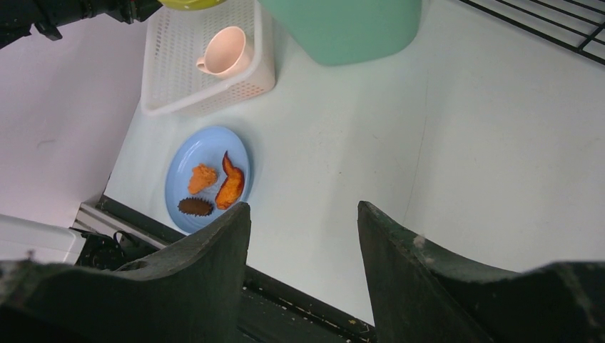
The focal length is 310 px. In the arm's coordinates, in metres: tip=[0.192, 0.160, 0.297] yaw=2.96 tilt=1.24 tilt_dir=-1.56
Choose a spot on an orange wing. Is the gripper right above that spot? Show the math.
Orange wing: pixel (232, 189)
Where the gripper would land: (412, 246)
Offset right in the image ≈ -0.277 m
Offset up in the image ≈ 0.100 m
Image right, in the arm's axes = (cos(yaw), sin(yaw)) = (cos(2.96), sin(2.96)) = (-0.984, 0.181)
Image up, in the arm's axes = (-sin(yaw), cos(yaw)) = (-0.181, -0.984)
Move = offset right × image right + offset up × image up = -0.277 × (-0.984, 0.181) + 0.100 × (-0.181, -0.984) = (0.254, -0.149) m
New position = tip + move = (0.192, 0.160) + (0.254, -0.149) = (0.446, 0.011) m
Length of the move = √(0.254² + (-0.149)²) = 0.294 m
Lined up (within 0.02 m)? 0.294 ≥ 0.02, so no
